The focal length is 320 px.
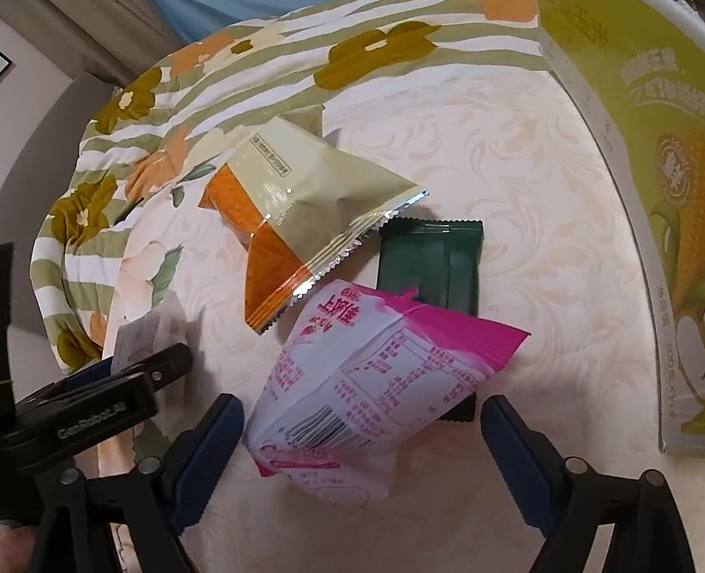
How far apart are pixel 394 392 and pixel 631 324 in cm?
12.0

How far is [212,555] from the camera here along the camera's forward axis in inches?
5.33

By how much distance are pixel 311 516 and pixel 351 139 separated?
0.753ft

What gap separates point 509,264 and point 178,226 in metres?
0.251

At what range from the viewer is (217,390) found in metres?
0.173

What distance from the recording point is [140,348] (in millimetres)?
164

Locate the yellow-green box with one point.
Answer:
(670, 218)

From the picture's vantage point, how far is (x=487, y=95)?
0.599ft

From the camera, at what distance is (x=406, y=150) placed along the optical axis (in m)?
0.184

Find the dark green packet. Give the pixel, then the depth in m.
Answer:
(431, 259), 0.149 m

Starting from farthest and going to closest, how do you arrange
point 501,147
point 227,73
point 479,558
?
point 227,73
point 501,147
point 479,558

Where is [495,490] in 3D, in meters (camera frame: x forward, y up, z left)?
(0.106, -0.087, -0.062)

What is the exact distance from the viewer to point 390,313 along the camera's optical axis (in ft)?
0.378

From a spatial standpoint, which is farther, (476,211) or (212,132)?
(212,132)

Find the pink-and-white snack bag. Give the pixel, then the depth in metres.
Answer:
[359, 399], 0.097 metres

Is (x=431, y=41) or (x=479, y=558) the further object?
(x=431, y=41)

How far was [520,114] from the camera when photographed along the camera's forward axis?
0.549 feet

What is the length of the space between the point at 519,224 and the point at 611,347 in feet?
0.251

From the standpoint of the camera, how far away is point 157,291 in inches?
8.85

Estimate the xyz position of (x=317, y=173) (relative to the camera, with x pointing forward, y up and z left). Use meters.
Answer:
(0.135, 0.050, 0.016)
